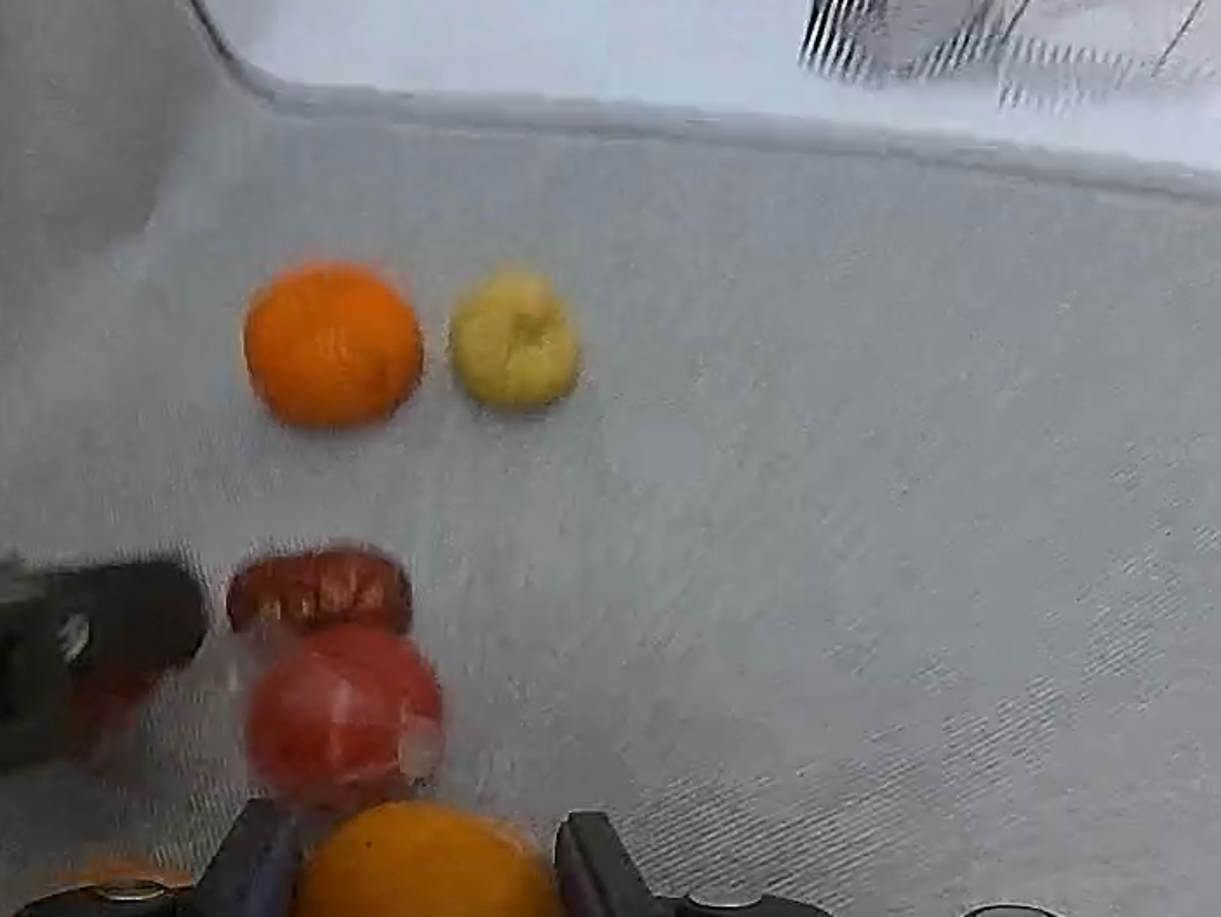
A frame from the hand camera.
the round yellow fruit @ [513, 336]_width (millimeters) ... 26
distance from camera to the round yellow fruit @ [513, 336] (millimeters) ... 254
